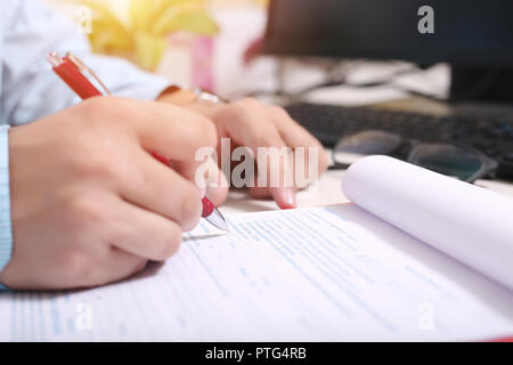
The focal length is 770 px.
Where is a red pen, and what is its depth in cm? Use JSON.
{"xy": [88, 89], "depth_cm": 44.6}
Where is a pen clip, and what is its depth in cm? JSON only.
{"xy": [78, 66], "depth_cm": 44.1}
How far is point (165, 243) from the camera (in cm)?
38.9
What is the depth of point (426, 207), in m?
0.42
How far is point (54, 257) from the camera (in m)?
0.37
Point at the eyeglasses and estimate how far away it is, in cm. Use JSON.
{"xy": [416, 154], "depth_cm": 56.0}
